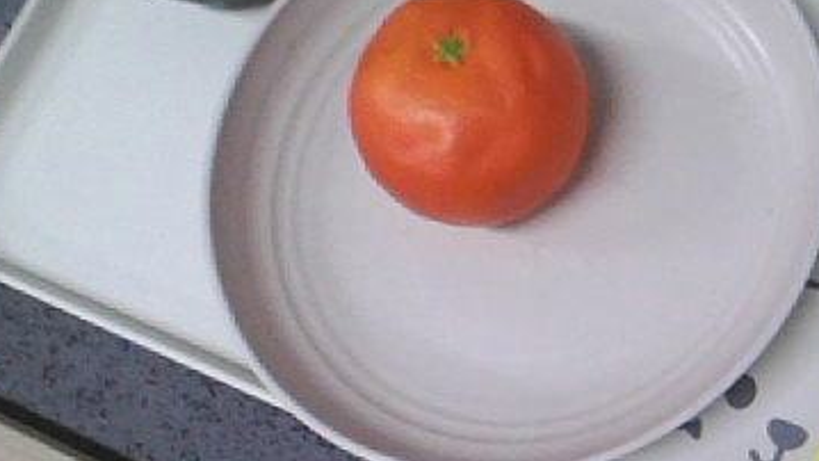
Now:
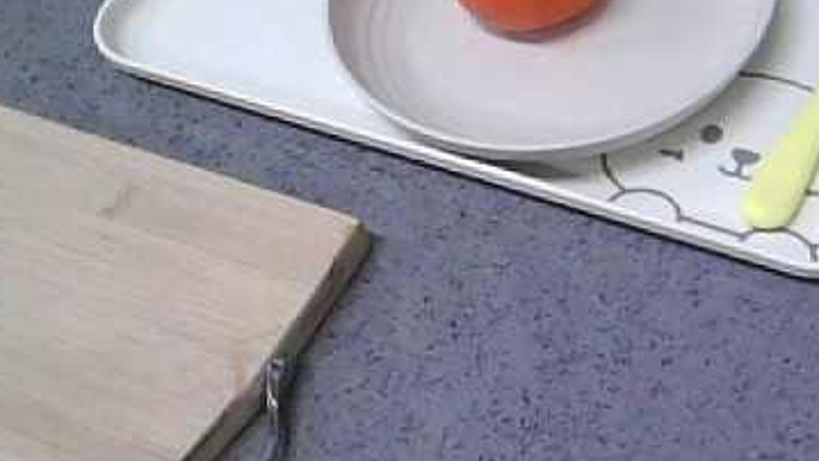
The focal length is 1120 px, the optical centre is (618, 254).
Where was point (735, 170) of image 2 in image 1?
[773, 458]
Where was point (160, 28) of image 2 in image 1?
[17, 183]
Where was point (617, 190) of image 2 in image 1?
out of view
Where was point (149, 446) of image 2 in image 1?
out of view
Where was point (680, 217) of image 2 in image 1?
out of view
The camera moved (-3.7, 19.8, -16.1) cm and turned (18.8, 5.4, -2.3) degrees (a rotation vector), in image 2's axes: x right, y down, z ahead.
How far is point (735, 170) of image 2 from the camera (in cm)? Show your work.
Same point in image 1: (773, 458)
Lens distortion: small
Corrected for the turn = (773, 458) rotated by (-18.8, -5.4, 2.3) degrees = (661, 879)
Disparity in y = 879 - 170 = 709 px
Pixels from centre = 879 - 254 = 625 px
Depth = (focal length × move down - pixels from centre × move ahead) / disparity = (1120 × 19.8 - 625 × (-16.1)) / 709 = (22176 - (-10062.5)) / 709 = 32238.5 / 709 = 45.5 cm
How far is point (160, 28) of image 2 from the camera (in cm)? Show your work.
Same point in image 1: (17, 183)
Lens distortion: small
Corrected for the turn = (17, 183) rotated by (-18.8, -5.4, 2.3) degrees = (-153, 536)
Disparity in y = 536 - 28 = 508 px
Pixels from centre = 536 - 254 = 282 px
Depth = (focal length × move down - pixels from centre × move ahead) / disparity = (1120 × 19.8 - 282 × (-16.1)) / 508 = (22176 - (-4540.2)) / 508 = 26716.2 / 508 = 52.6 cm
